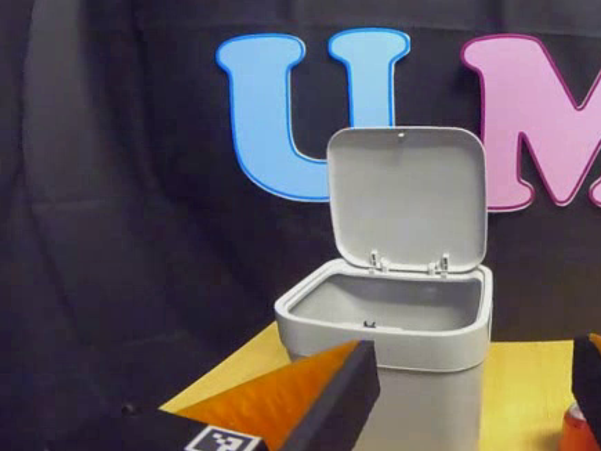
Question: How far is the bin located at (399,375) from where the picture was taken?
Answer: ~38.2 cm

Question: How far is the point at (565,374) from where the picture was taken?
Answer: ~64.1 cm

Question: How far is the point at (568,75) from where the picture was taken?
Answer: ~53.0 cm

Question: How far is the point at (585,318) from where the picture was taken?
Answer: ~69.6 cm

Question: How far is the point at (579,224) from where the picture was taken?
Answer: ~62.0 cm

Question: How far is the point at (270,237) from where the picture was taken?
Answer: ~85.2 cm

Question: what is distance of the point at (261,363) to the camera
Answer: ~83.6 cm

